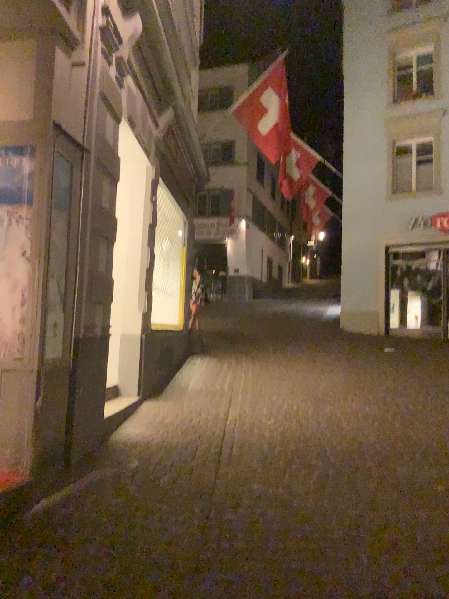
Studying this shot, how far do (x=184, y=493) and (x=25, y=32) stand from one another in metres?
3.32

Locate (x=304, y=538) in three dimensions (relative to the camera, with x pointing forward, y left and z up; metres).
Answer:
(2.95, -0.48, -1.45)

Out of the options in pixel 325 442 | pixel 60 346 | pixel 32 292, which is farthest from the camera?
pixel 325 442

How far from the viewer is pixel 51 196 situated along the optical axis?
337 cm

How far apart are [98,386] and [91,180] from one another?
1.70 metres

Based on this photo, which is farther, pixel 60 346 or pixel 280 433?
pixel 280 433

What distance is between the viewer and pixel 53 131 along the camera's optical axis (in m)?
3.39

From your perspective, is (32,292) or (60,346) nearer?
(32,292)

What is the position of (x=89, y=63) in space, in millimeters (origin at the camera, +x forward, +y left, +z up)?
(3793, 1025, 1748)

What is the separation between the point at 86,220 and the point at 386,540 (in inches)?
118

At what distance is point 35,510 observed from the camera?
306 centimetres

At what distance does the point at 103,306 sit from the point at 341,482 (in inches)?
93.1

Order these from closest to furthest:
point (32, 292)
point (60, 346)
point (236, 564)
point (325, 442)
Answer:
point (236, 564), point (32, 292), point (60, 346), point (325, 442)

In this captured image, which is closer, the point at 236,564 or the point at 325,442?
the point at 236,564

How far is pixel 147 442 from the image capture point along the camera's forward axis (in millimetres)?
4484

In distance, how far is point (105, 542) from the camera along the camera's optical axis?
2750 mm

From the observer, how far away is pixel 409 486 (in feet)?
12.3

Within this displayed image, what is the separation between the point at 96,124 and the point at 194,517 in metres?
3.00

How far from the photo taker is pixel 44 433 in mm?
3303

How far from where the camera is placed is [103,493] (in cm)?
338

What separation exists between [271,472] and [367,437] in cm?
135

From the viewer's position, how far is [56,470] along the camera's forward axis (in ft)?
11.4

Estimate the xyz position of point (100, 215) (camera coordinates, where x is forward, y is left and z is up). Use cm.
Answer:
(408, 101, 64)
